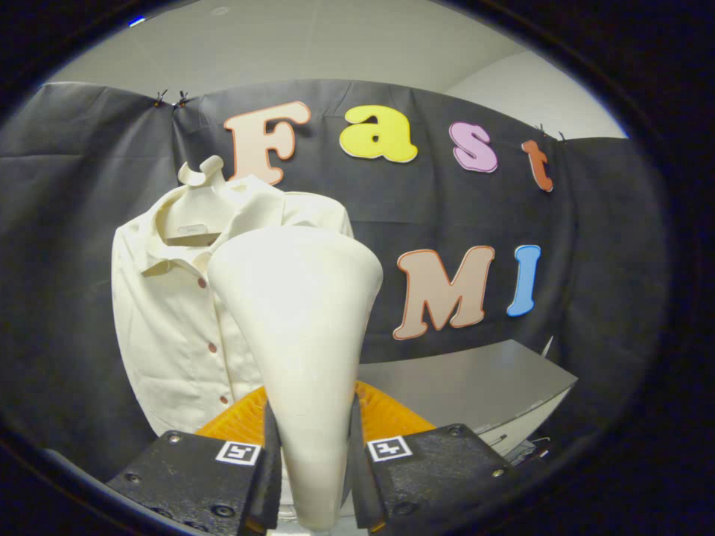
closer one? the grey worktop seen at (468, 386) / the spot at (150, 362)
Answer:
The spot at (150, 362)
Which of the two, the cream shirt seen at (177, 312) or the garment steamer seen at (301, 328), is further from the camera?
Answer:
The cream shirt
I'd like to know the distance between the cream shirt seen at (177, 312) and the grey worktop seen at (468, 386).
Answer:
55.3cm
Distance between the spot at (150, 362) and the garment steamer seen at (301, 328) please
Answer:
35.9cm
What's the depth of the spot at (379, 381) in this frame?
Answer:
46.1cm
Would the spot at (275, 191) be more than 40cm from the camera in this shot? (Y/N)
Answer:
N
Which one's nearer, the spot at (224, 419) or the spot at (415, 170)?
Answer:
The spot at (224, 419)
